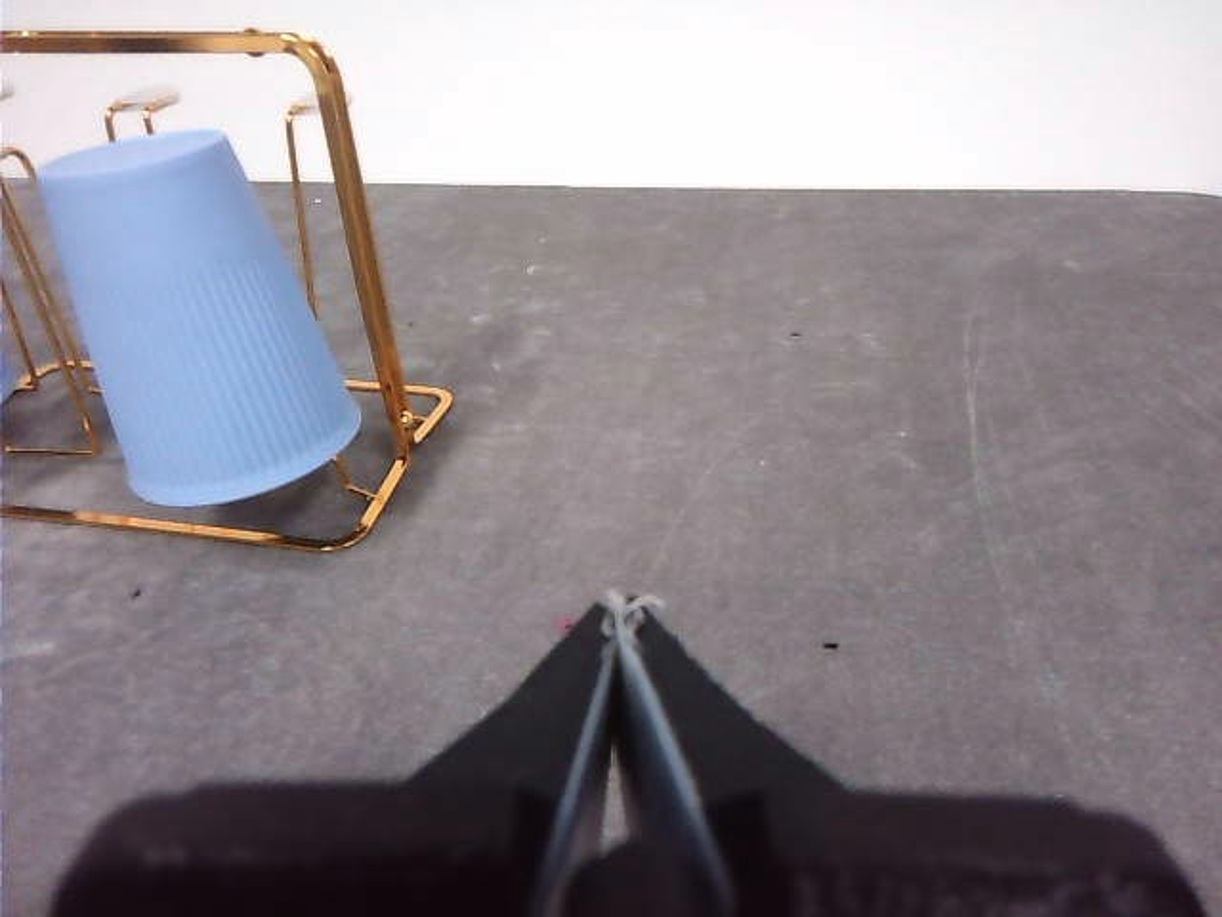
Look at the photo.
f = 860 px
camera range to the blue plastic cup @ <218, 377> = 274 millimetres.
